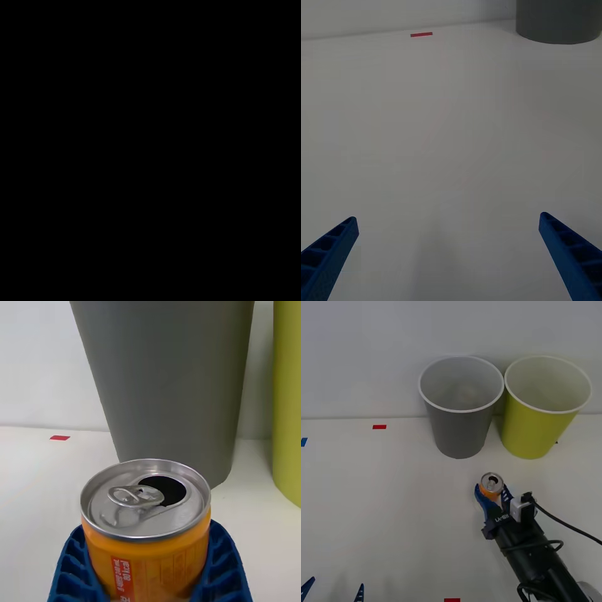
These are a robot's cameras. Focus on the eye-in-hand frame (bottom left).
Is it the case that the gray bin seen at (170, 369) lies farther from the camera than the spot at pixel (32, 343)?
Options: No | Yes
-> No
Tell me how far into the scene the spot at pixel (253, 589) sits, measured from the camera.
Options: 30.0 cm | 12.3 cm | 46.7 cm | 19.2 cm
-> 19.2 cm
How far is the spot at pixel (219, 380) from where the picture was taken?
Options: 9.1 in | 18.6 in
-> 9.1 in
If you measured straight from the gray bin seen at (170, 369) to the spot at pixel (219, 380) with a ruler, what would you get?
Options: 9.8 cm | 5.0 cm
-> 5.0 cm
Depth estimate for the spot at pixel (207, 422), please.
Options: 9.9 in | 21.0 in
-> 9.9 in
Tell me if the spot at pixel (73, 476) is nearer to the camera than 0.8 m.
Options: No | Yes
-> Yes
